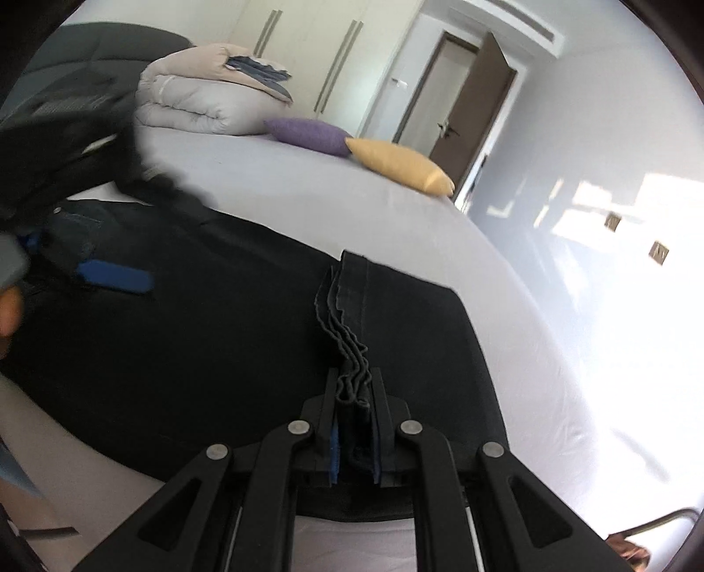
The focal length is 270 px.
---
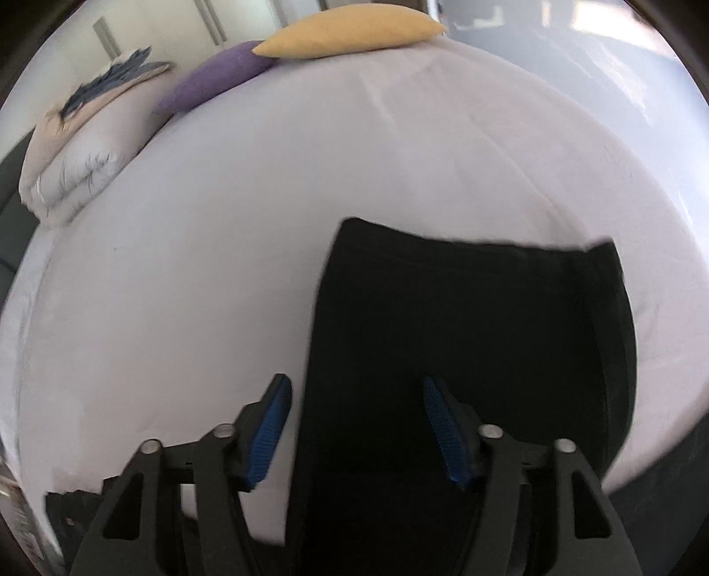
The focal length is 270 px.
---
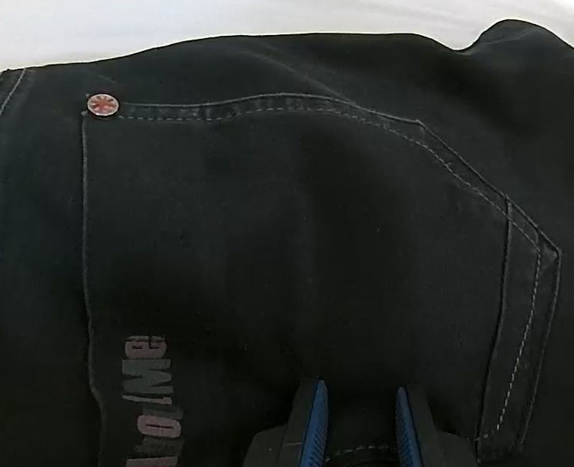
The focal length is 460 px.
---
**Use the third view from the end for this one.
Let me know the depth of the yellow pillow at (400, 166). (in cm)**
Somewhere near 86.3cm.

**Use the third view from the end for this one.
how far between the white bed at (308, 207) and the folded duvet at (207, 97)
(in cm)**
Straight line: 81.8cm.

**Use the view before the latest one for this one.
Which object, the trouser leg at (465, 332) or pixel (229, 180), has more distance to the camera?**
Pixel (229, 180) is more distant.

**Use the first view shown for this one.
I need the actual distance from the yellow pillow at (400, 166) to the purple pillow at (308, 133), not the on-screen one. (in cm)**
Around 42.0cm.

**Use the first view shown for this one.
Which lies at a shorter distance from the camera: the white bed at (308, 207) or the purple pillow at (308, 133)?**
the white bed

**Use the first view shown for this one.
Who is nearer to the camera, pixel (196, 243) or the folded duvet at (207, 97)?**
Pretty sure it's pixel (196, 243).

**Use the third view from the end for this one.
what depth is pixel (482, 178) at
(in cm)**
Somewhere near 248.0cm.

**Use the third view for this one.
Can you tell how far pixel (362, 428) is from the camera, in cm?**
Approximately 11.5cm.

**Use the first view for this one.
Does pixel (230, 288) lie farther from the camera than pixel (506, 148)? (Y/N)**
N

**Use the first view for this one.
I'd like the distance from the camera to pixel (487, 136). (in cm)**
It's about 228.9cm away.

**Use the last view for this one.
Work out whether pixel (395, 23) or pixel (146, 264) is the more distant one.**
Pixel (395, 23).

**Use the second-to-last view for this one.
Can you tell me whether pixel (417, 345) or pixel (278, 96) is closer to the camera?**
Pixel (417, 345), by the look of it.

